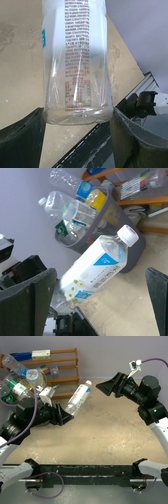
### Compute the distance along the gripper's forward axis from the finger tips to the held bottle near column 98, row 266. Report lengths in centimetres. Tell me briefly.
4 cm from the fingertips.

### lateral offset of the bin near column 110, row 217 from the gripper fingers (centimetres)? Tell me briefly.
Something like 3 cm to the right.

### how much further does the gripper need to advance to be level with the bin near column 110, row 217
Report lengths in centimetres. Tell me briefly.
Approx. 32 cm.

